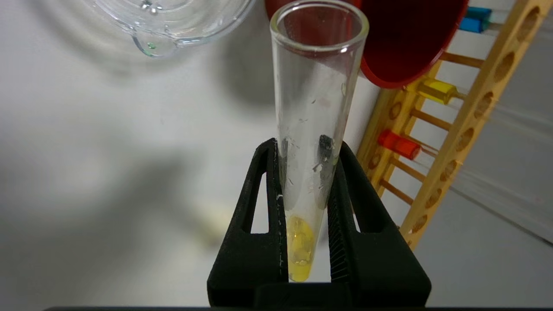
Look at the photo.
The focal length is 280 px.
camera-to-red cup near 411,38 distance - 163 mm
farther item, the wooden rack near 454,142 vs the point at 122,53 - the wooden rack near 454,142
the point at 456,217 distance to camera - 432 mm
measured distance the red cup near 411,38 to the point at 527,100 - 308 mm
